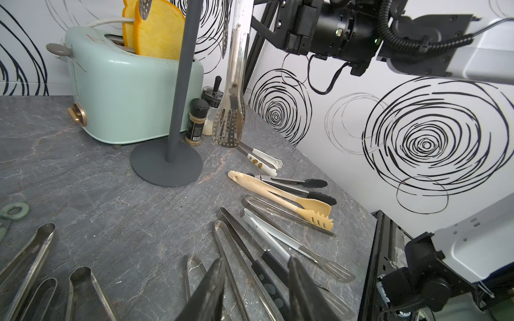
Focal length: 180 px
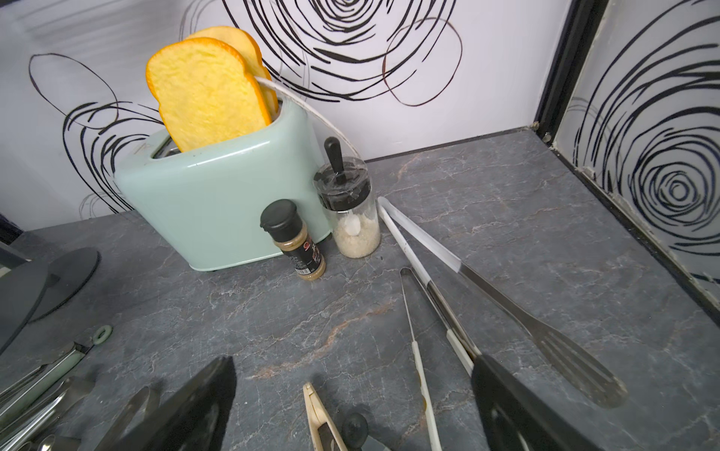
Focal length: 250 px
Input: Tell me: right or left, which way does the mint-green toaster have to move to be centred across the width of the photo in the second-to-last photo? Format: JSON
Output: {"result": "right"}
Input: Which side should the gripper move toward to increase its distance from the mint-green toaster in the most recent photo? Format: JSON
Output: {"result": "right"}
